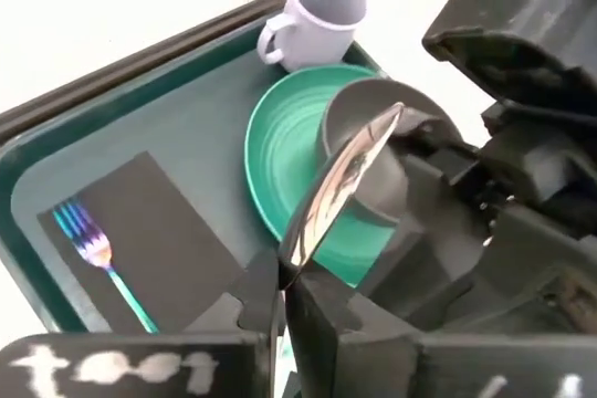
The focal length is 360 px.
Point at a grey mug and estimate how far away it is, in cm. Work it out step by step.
Pixel: (321, 27)
Edge pixels: (260, 35), (353, 35)
Apparent size = 353 - 260 = 93 px
Physical size ~ 9.4 cm
Depth = focal length * physical size / apparent size = 360 * 9.4 / 93 = 36.4 cm
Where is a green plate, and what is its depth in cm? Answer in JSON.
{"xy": [281, 144], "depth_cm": 37.3}
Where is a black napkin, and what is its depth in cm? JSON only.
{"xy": [155, 226], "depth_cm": 32.8}
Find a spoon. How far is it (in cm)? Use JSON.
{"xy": [344, 181], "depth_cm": 9.4}
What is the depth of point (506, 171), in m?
0.119
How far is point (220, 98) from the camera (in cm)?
39.5
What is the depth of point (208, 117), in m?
0.385
